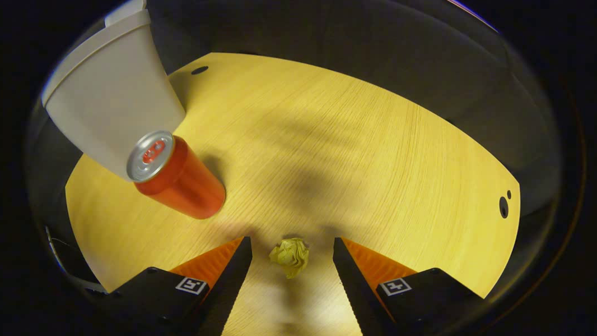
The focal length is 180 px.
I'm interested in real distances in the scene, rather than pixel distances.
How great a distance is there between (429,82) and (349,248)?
1.172ft

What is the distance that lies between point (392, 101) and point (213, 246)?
15.57 inches

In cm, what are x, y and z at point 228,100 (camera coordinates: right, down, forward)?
(-12.6, -14.0, 29.2)

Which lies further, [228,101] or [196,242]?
[228,101]

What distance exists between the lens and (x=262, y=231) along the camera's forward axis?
0.178m

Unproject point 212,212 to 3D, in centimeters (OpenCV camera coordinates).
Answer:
(-9.4, 5.5, 17.6)

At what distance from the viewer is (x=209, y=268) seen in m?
0.087

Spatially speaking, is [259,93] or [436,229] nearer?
[436,229]

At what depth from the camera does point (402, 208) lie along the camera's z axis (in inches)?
7.53

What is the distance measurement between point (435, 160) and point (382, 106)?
0.144 m

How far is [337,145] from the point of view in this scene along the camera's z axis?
0.787ft

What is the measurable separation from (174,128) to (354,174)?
299 mm

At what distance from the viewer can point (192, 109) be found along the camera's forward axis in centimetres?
28.4

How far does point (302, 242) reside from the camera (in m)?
0.163

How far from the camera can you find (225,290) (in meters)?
0.072

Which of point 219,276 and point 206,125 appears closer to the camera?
point 219,276

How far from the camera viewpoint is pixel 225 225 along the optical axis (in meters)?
0.178
